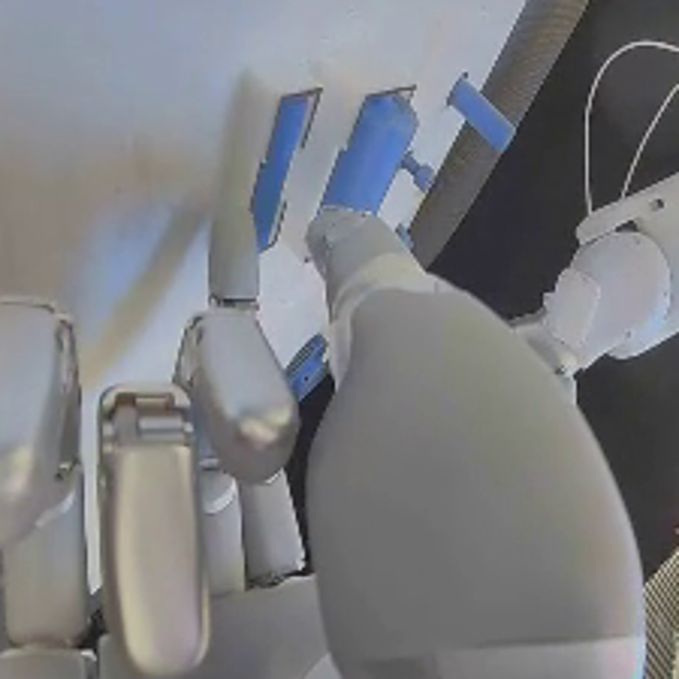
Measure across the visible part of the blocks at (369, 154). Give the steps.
Physical span ~ 2.1 cm
Edge pixels: (347, 144), (399, 168)
Span in pixels = sqrt((399 - 347)**2 + (168 - 144)**2) = 57 px
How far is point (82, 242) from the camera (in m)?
0.10
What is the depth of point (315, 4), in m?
0.10
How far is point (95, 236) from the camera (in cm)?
9.8
